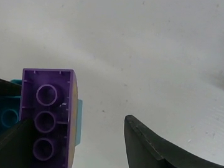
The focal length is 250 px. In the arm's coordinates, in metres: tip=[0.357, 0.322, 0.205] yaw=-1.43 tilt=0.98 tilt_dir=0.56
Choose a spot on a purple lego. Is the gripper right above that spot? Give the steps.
Purple lego: at (47, 122)
Going straight down, the gripper lands at: (79, 121)
Error right in the image ≈ -0.014 m
Error up in the image ≈ 0.000 m
Image right, in the arm's axes = (cos(yaw), sin(yaw)) = (cos(-1.43), sin(-1.43)) = (0.140, -0.990)
Image up, in the arm's axes = (-sin(yaw), cos(yaw)) = (0.990, 0.140)
Move = error right × image right + error up × image up = -0.014 × (0.140, -0.990) + 0.000 × (0.990, 0.140) = (-0.002, 0.014) m
New position = tip + move = (0.357, 0.322) + (-0.002, 0.014) = (0.355, 0.336) m
Distance to move = √((-0.002)² + 0.014²) = 0.014 m
Lined up (within 0.02 m)? 0.014 < 0.02, so yes
